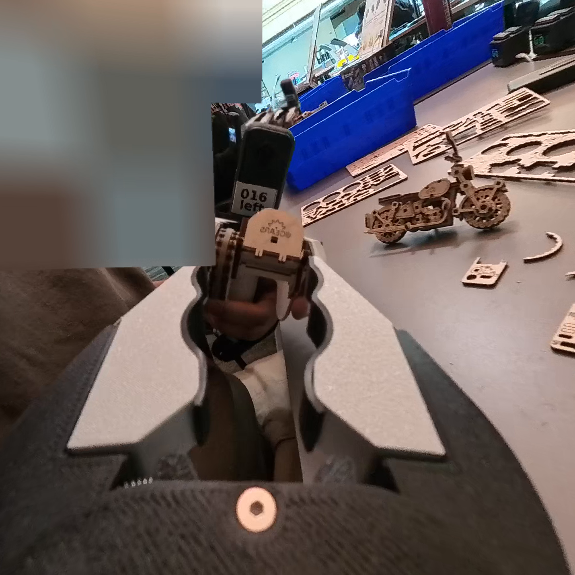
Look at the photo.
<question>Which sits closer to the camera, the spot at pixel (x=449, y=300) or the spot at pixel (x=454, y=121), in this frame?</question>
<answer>the spot at pixel (x=449, y=300)</answer>
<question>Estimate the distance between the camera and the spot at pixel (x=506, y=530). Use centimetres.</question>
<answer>5.5 cm</answer>
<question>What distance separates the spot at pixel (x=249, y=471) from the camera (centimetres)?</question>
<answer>24.9 cm</answer>
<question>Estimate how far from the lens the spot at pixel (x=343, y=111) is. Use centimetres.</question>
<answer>62.8 cm</answer>
